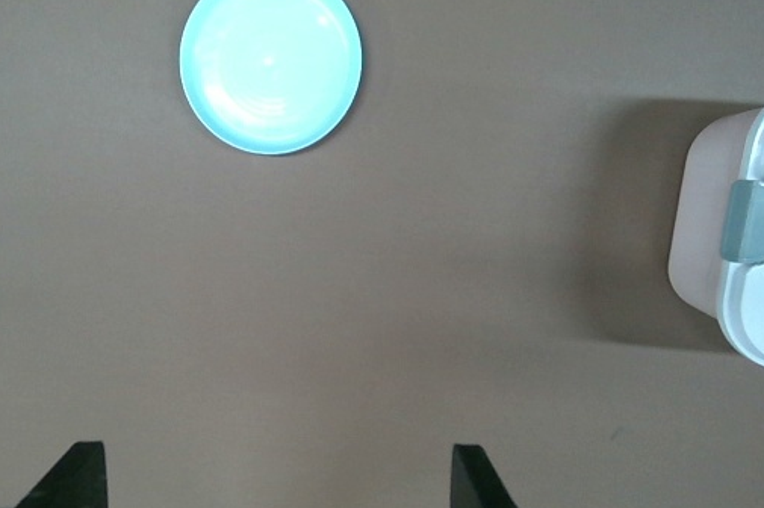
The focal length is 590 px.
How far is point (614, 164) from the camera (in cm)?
60.3
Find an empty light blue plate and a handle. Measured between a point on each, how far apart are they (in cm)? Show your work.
Empty light blue plate: at (271, 59), depth ≈ 59.8 cm
Handle: at (742, 227), depth ≈ 45.3 cm
Difference across the image ≈ 41.7 cm
Depth difference = 59.8 - 45.3 = 14.5 cm
Total distance = sqrt(difference across the image^2 + depth difference^2) = sqrt(41.7^2 + 14.5^2) = 44.1 cm
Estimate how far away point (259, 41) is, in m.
0.595
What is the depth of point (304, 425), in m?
0.666
